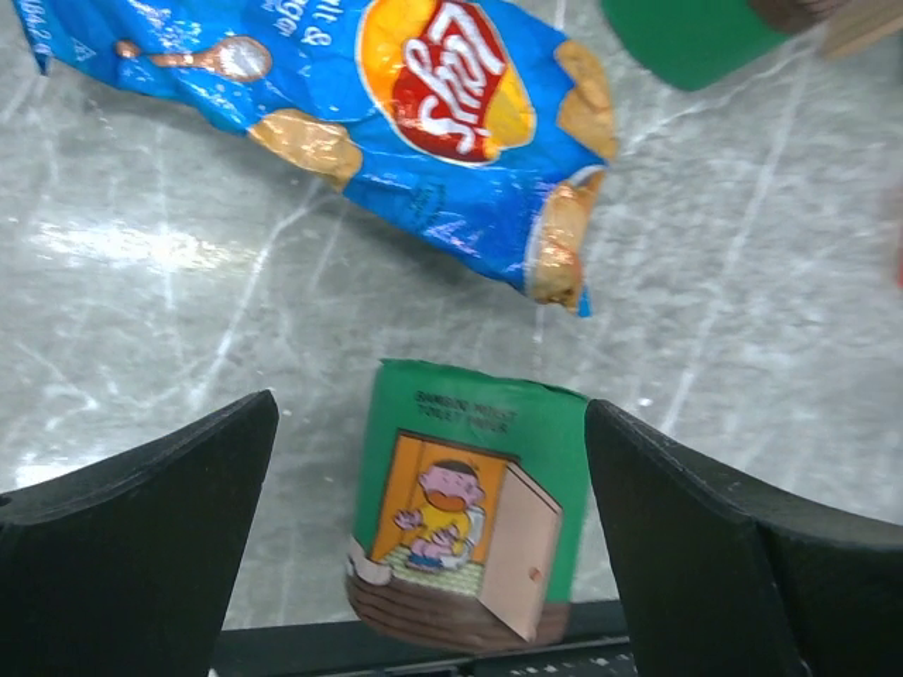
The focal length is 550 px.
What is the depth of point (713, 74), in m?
0.362
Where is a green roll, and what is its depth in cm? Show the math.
Position in the image: (474, 487)
Opposite edges: (448, 648), (490, 376)
Apparent span = sqrt((490 - 448)**2 + (648 - 376)**2) = 275 px
Actual span ~ 11.0 cm
Distance from the camera = focal length * actual span / apparent span = 550 * 11.0 / 275 = 22.0 cm
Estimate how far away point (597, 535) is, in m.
0.366
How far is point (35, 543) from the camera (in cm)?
6.3
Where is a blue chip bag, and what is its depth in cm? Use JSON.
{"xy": [456, 116], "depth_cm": 25.7}
